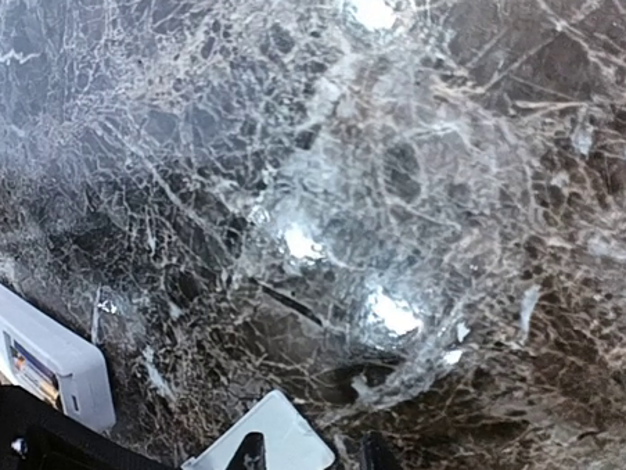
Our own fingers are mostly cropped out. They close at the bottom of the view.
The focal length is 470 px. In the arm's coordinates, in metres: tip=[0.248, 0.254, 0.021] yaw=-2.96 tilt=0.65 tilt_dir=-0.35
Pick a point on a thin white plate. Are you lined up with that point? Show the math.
Thin white plate: at (298, 455)
Where the gripper would land if lowered straight down: (341, 425)
Error right in the image ~ -0.013 m
Error up in the image ~ -0.014 m
Image right, in the arm's axes = (cos(yaw), sin(yaw)) = (cos(-2.96), sin(-2.96)) = (-0.984, -0.181)
Image up, in the arm's axes = (-sin(yaw), cos(yaw)) = (0.181, -0.984)
Move = error right * image right + error up * image up = -0.013 * (-0.984, -0.181) + (-0.014) * (0.181, -0.984) = (0.010, 0.016) m
New position = tip + move = (0.248, 0.254) + (0.010, 0.016) = (0.258, 0.270) m
Length of the move = sqrt(0.010**2 + 0.016**2) = 0.019 m
Lined up (within 0.02 m)? 0.019 < 0.02, so yes
